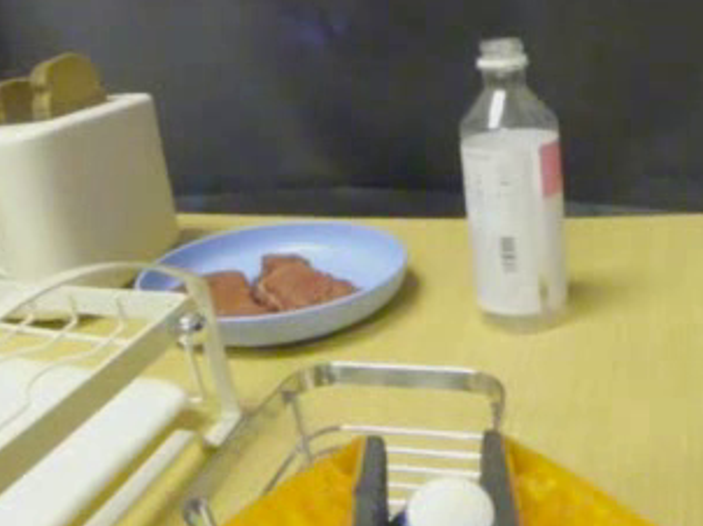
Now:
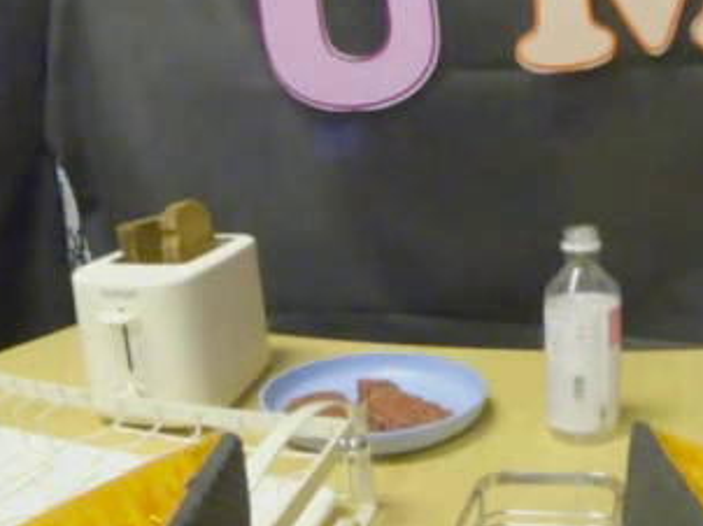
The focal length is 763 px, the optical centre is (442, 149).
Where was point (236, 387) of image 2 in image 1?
[126, 273]
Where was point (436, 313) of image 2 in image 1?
[384, 184]
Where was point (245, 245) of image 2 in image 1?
[136, 103]
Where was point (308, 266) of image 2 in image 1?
[239, 138]
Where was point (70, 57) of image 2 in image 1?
out of view
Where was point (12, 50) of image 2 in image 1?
out of view
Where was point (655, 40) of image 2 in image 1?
out of view
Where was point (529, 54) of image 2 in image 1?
out of view
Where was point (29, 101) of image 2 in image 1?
out of view
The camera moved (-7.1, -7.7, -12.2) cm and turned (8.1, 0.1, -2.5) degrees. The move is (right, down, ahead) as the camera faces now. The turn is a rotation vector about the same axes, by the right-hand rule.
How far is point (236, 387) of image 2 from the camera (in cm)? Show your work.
In image 1: (126, 273)
Lens distortion: too large to triangulate
Estimated depth ≈ 69.2 cm
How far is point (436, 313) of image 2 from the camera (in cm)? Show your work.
In image 1: (384, 184)
Lens distortion: too large to triangulate
Estimated depth ≈ 95.8 cm
